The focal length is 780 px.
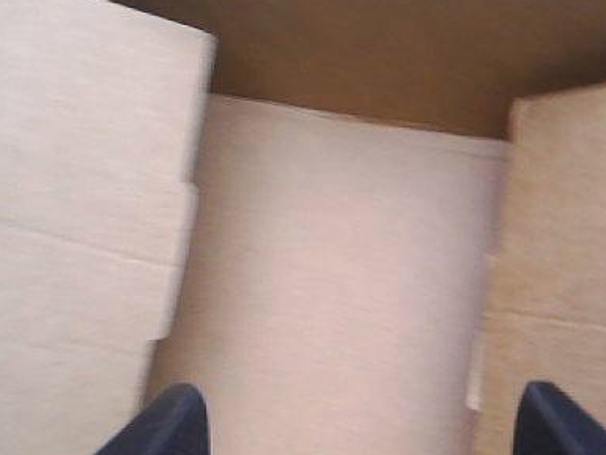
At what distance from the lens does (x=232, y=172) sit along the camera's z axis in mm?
365

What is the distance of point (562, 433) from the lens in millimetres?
98

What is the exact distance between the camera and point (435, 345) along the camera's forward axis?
33.0cm

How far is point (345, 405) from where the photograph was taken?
1.083 feet

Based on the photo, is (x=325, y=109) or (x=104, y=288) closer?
(x=104, y=288)

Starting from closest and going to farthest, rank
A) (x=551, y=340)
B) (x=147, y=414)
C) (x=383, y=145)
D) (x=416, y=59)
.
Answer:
(x=147, y=414) → (x=551, y=340) → (x=416, y=59) → (x=383, y=145)

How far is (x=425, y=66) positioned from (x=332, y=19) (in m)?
0.04

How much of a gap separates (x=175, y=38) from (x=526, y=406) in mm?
226

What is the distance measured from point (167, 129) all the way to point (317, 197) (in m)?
0.09

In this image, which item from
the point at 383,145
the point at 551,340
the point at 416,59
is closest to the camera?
the point at 551,340

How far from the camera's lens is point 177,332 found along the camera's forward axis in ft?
1.15

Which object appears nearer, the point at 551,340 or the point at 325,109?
the point at 551,340

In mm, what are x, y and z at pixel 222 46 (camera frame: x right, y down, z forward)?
(-33, -76, 330)

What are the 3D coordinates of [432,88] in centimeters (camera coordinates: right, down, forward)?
(5.4, -5.8, 32.2)

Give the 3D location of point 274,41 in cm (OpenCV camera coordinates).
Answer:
(-1.1, -7.5, 31.8)

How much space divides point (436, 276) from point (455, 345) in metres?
0.03

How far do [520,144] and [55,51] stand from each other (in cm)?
17.5

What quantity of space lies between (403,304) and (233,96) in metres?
0.13

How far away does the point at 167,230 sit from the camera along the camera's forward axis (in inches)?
11.36

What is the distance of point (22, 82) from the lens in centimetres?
28.2

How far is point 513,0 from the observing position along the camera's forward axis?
25.6cm

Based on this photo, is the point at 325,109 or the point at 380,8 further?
the point at 325,109

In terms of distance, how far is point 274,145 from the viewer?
36.4cm
